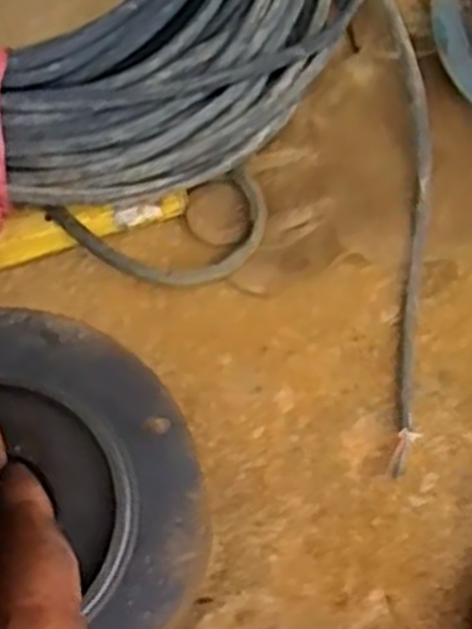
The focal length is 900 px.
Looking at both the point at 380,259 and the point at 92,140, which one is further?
the point at 380,259

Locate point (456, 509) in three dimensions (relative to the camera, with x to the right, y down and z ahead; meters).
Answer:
(0.123, 0.109, 0.496)

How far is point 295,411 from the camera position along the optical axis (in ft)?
1.685

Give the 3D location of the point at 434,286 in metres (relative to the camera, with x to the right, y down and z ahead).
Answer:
(0.116, -0.016, 0.534)

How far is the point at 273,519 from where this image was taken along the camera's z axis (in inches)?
19.54

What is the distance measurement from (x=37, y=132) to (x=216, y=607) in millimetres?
269

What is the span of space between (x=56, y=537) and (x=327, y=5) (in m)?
0.374

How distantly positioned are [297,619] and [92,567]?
8.38 inches

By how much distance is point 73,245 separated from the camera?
53.6 cm

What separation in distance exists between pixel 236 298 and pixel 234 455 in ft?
0.302

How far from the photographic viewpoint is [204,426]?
0.513 meters

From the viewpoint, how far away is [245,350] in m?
0.524

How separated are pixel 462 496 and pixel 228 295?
176 millimetres

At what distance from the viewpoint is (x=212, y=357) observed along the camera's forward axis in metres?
0.524

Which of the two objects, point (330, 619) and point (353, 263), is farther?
point (353, 263)

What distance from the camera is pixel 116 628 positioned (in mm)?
299

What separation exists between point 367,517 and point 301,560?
0.145ft

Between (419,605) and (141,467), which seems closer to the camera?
(141,467)

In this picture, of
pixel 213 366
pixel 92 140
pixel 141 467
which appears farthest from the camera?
pixel 213 366

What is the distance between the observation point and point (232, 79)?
18.89 inches

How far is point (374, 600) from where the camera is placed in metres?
0.484

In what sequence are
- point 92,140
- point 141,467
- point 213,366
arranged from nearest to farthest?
point 141,467 < point 92,140 < point 213,366

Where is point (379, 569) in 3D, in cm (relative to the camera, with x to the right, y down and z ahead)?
(7.9, 14.1, 48.9)
